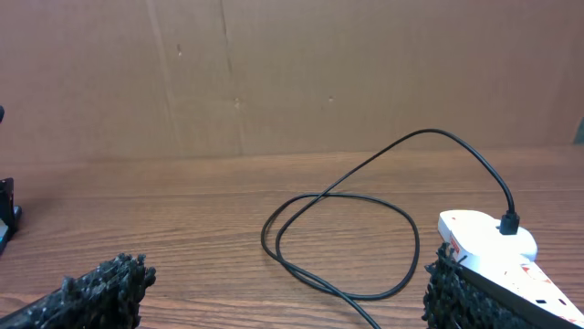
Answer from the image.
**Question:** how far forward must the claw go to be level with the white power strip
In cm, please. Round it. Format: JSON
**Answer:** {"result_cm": 14}

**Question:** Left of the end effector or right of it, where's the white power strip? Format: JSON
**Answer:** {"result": "right"}

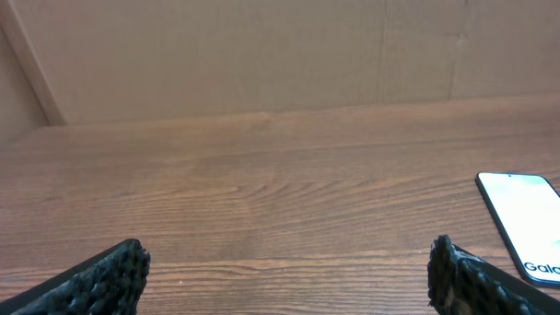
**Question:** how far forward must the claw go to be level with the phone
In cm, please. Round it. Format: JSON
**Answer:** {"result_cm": 15}

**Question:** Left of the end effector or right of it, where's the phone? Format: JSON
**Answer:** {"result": "right"}

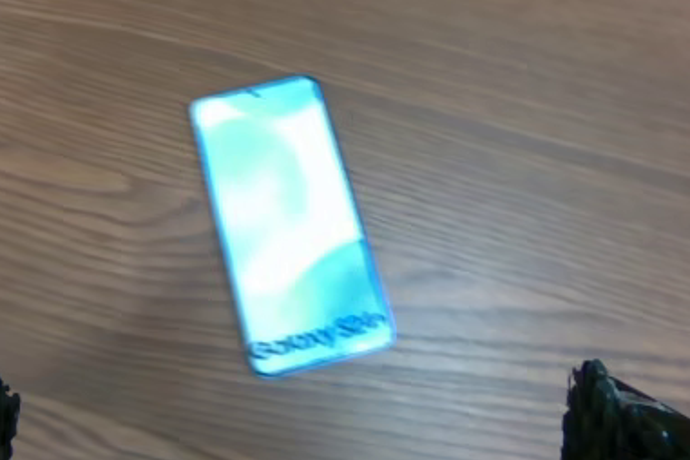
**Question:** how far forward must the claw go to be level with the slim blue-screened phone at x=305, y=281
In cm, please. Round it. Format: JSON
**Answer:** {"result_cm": 19}

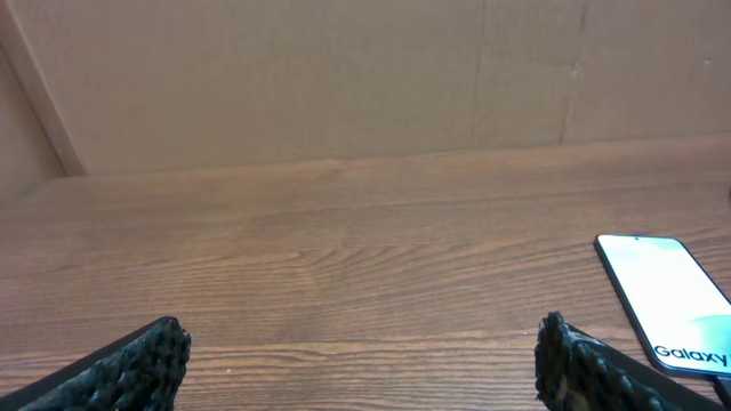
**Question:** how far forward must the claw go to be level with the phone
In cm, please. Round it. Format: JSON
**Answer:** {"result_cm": 15}

